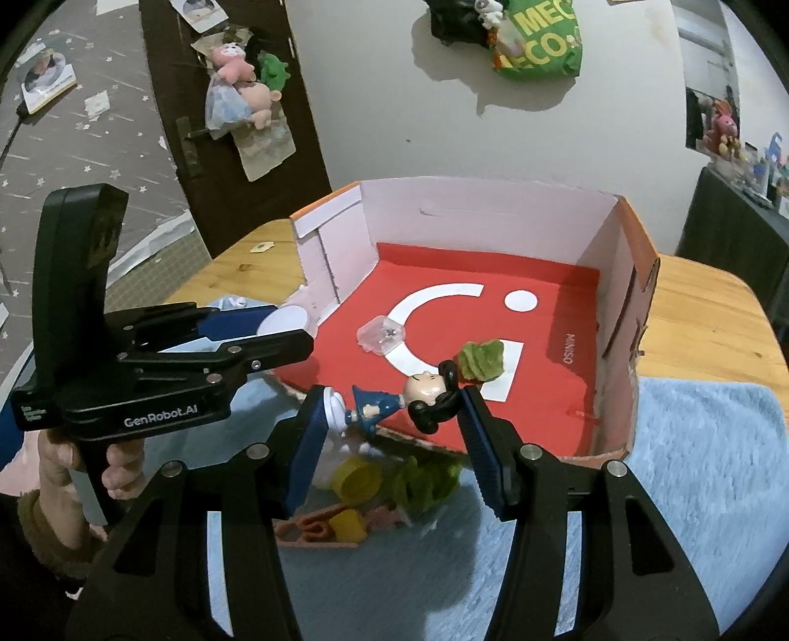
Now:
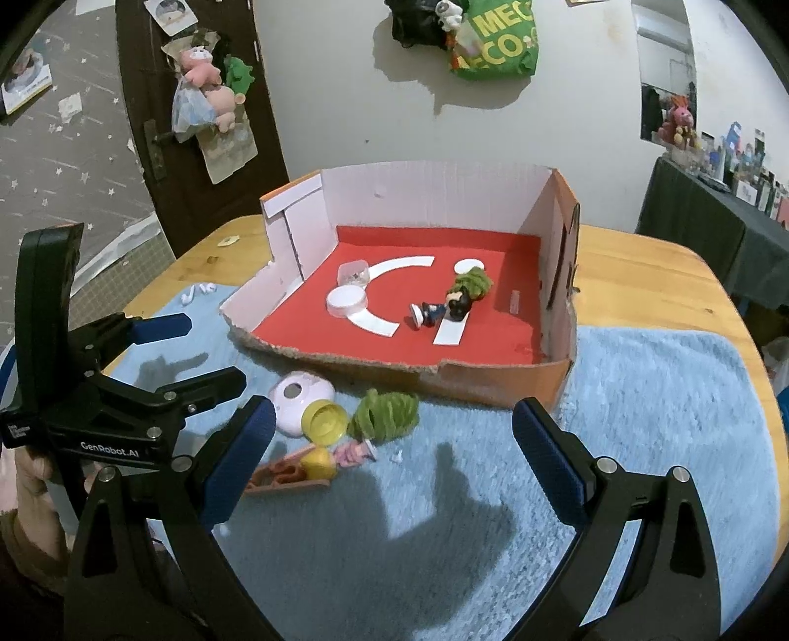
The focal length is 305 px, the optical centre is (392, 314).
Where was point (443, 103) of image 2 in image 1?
[486, 103]
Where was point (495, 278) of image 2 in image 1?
[549, 317]
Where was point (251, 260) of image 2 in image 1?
[287, 269]
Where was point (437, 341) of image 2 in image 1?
[482, 395]
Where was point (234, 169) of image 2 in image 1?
[272, 166]
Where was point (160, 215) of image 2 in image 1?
[195, 211]
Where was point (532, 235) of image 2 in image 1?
[591, 268]
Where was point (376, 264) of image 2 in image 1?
[419, 289]
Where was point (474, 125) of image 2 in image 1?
[518, 127]
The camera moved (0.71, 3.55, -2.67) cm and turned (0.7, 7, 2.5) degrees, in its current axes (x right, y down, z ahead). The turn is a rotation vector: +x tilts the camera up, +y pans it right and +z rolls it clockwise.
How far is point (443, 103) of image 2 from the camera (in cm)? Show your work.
In image 1: (486, 103)
Lens distortion: too large to triangulate
Depth by eye ≈ 103.3 cm
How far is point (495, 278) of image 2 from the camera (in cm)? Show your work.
In image 1: (549, 317)
Lens distortion: too large to triangulate
Depth by eye ≈ 29.7 cm
